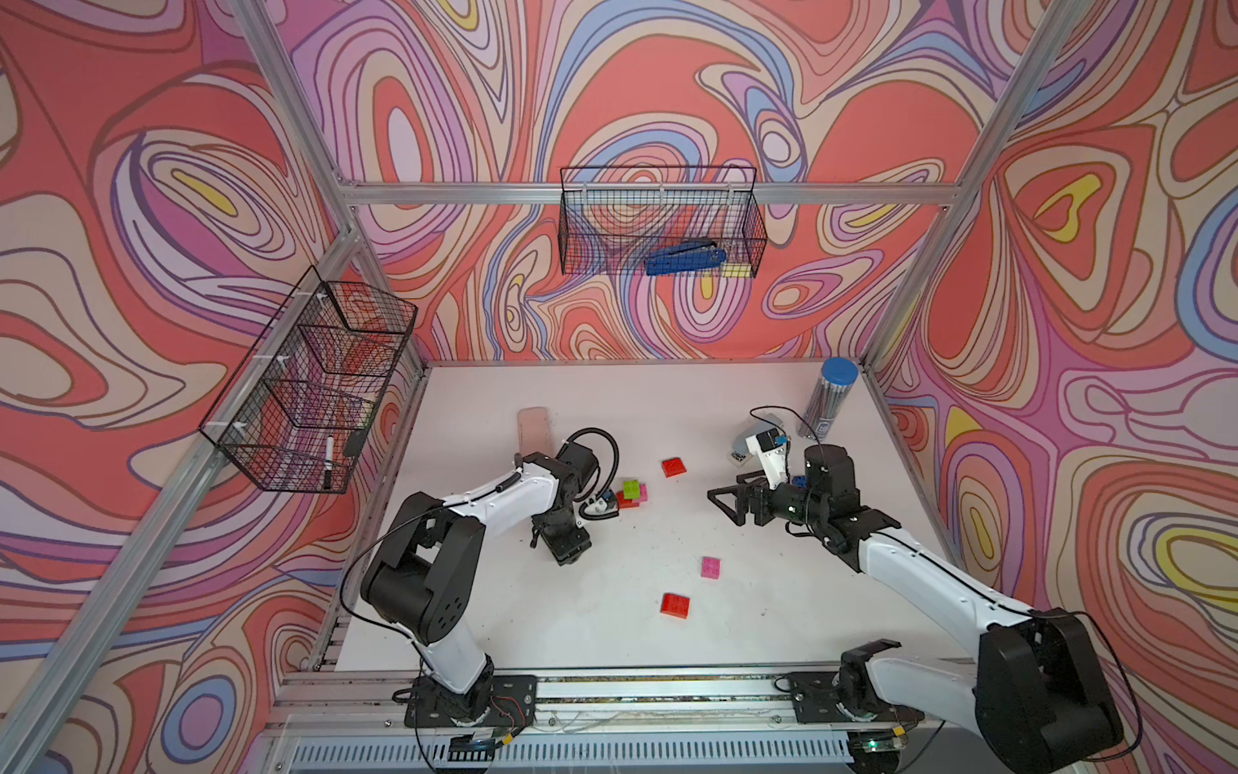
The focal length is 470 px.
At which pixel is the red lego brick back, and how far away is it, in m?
(672, 467), 1.004 m
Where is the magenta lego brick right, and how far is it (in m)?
(712, 567), 0.874 m
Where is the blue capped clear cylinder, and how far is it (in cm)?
(839, 373), 92.9 cm
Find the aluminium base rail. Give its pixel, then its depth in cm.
(658, 719), 74.2 cm
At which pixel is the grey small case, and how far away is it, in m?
(735, 458), 1.029 m
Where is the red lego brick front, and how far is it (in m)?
(677, 605), 0.831 m
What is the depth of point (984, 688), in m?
0.438
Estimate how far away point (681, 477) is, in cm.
101.6
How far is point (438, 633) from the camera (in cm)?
47.4
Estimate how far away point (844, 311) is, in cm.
115.7
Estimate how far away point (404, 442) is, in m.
1.086
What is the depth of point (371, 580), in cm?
47.8
